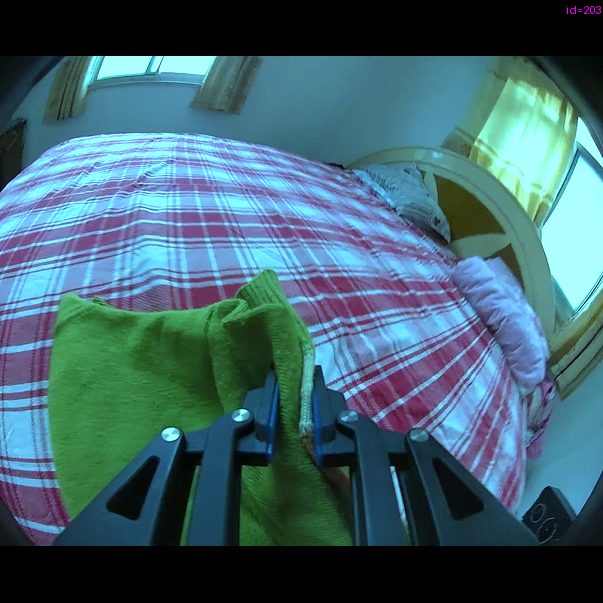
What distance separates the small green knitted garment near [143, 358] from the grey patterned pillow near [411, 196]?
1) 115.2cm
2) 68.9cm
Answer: 1)
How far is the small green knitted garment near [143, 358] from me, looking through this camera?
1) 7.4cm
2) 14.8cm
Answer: 2)
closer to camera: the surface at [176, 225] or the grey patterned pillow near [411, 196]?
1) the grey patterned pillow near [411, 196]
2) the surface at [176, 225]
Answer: 2)
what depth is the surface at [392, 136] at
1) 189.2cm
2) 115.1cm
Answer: 2)
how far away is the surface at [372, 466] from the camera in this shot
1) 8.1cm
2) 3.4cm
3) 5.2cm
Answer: 3)
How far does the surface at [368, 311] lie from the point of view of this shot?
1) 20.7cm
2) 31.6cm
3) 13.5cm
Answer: 2)
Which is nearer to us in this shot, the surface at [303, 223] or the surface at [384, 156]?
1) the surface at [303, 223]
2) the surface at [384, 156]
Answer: 1)
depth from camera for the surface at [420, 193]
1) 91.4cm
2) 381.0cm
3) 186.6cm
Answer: 1)
